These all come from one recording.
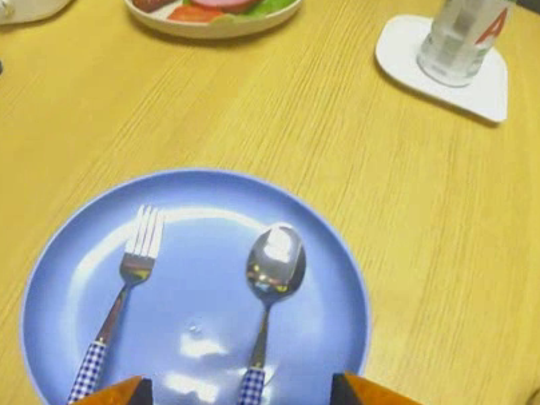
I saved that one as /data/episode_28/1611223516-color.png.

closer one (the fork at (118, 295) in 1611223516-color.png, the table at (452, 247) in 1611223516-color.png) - the fork
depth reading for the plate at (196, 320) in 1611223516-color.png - 24.4cm
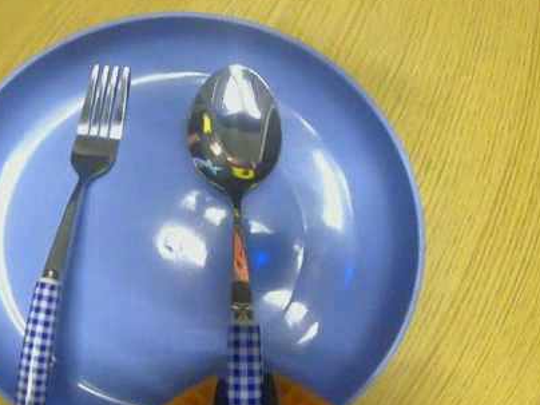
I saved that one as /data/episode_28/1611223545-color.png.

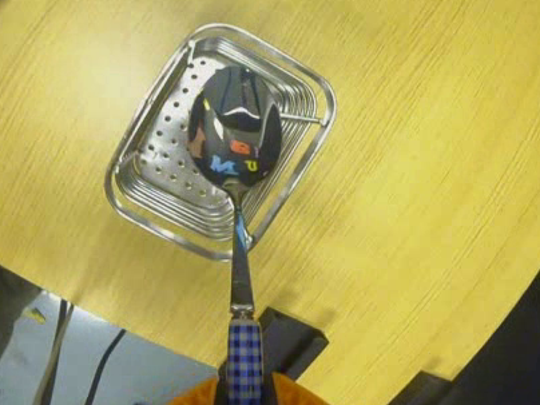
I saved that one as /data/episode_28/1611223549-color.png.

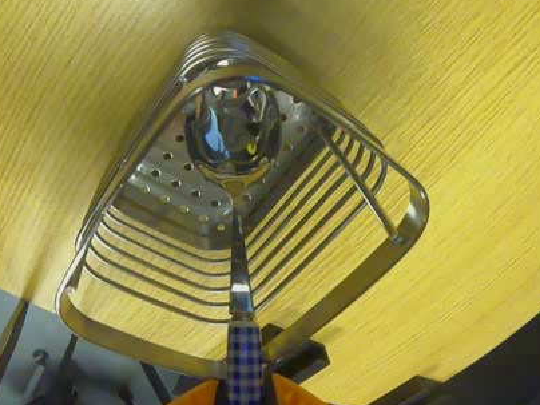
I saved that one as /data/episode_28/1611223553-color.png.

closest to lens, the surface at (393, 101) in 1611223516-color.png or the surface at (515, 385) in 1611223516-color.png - the surface at (515, 385) in 1611223516-color.png
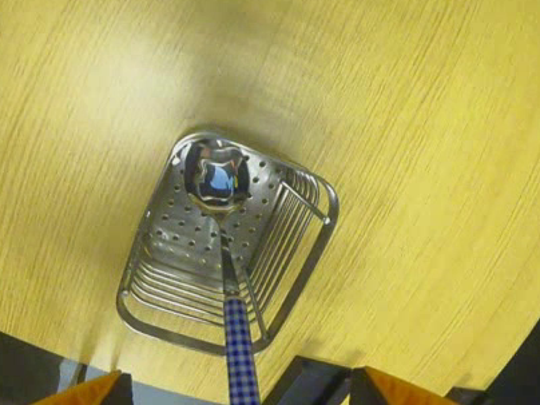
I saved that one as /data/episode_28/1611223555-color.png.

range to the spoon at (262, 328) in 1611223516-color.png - 24.2cm
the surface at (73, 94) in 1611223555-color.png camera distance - 24.9cm
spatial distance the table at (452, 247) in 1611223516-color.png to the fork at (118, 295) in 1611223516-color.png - 22.9cm
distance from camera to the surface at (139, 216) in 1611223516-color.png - 27.1cm
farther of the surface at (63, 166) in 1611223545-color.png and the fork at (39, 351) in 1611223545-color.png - the surface at (63, 166) in 1611223545-color.png
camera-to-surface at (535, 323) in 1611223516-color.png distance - 26.4cm
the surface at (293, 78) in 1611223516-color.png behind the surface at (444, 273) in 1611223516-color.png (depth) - 9.7cm
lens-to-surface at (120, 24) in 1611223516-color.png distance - 41.5cm
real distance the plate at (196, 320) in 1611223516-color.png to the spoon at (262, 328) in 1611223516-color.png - 3.9cm
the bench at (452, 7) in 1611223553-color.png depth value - 18.0cm
